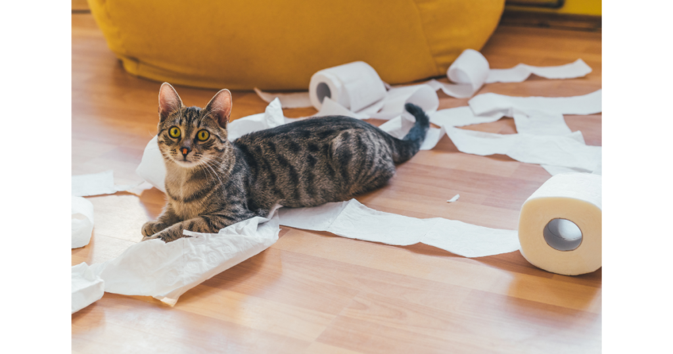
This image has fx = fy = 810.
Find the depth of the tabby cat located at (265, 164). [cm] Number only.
108.5
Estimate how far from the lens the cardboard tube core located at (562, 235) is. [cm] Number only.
96.0
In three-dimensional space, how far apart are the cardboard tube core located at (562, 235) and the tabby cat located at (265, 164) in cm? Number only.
39.6
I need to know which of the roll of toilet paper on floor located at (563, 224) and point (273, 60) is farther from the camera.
point (273, 60)
